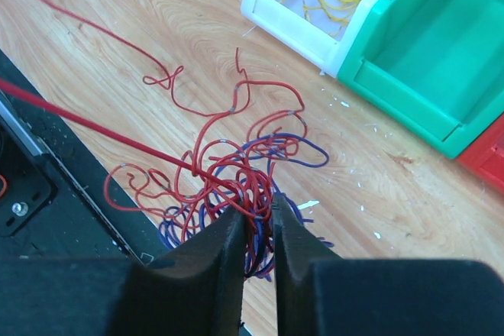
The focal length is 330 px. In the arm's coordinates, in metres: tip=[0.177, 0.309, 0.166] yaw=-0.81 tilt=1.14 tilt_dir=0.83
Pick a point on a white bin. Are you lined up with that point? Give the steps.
White bin: at (276, 17)
Where the gripper would land if it went straight down: (261, 203)
Offset right in the image ≈ -0.009 m (as if seen from straight overhead; perspective puts the point's pixel right of the landing spot)
Offset up in the image ≈ 0.191 m
Image right, in the arm's axes = (cos(yaw), sin(yaw)) = (cos(-0.81), sin(-0.81)) = (0.689, -0.724)
Image up, in the arm's axes = (-sin(yaw), cos(yaw)) = (0.724, 0.689)
Move = offset right × image right + offset up × image up = -0.009 × (0.689, -0.724) + 0.191 × (0.724, 0.689) = (0.132, 0.138) m
Goal = tip + move = (0.177, 0.309) + (0.132, 0.138) = (0.309, 0.447) m
Length of the move = √(0.132² + 0.138²) = 0.191 m
Lined up (within 0.02 m)? 0.191 ≥ 0.02, so no
